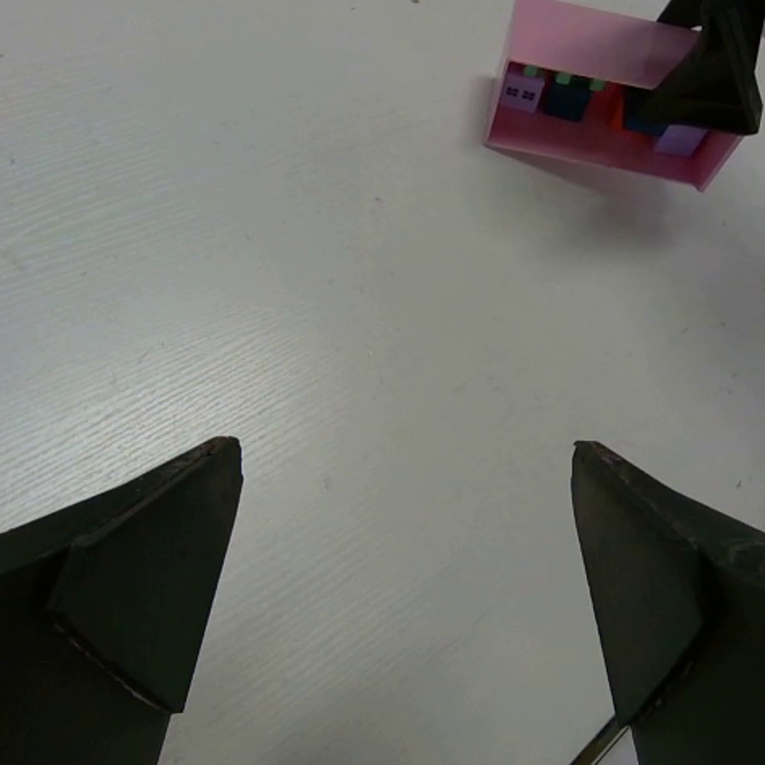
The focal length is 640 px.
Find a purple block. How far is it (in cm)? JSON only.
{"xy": [681, 140], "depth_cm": 45.3}
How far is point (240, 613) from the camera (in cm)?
31.0
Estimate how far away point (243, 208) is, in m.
0.377
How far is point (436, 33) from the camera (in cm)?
48.1
